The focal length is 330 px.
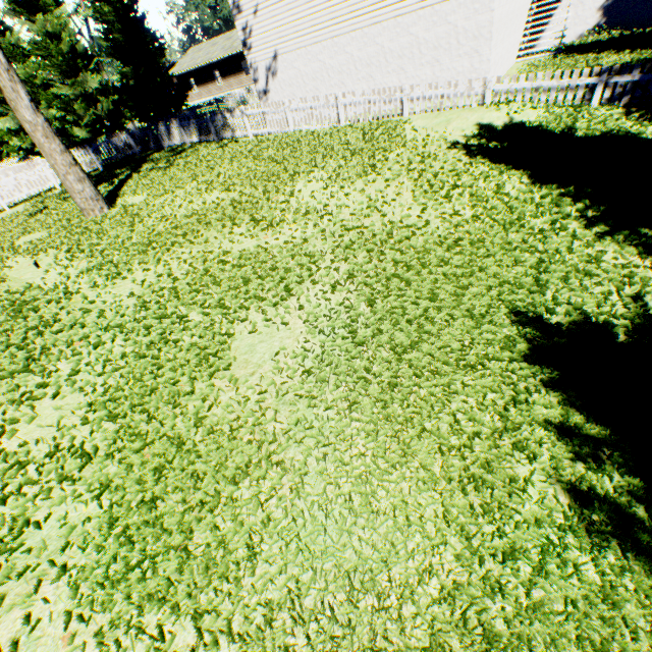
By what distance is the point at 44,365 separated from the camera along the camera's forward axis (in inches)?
188

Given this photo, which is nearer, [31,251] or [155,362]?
[155,362]

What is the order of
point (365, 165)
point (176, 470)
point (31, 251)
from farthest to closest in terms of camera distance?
point (31, 251), point (365, 165), point (176, 470)

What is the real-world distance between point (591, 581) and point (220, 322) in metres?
4.45

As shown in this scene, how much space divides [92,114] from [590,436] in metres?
35.0

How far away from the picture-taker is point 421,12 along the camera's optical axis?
10797mm

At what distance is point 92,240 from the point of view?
849cm

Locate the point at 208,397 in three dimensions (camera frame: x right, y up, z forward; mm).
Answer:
(-1338, -817, 3707)

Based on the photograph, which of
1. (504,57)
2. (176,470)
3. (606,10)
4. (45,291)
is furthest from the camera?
(606,10)

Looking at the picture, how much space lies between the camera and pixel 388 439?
311 centimetres

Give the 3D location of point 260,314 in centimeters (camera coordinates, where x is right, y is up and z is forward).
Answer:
(-95, 17, 473)

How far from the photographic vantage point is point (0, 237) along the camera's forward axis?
11750 millimetres

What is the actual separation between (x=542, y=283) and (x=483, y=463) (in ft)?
8.84

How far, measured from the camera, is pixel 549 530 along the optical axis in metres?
2.47

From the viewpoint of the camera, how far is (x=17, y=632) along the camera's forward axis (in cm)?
247

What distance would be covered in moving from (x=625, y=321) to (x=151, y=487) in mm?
5283

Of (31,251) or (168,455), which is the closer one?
(168,455)

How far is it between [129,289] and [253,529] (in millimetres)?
5041

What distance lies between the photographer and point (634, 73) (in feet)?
25.4

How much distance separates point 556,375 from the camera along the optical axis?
10.9 feet

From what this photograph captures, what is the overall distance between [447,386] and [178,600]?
2919 mm

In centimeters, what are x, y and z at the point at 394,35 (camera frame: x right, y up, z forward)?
(243, 1029, 1153)
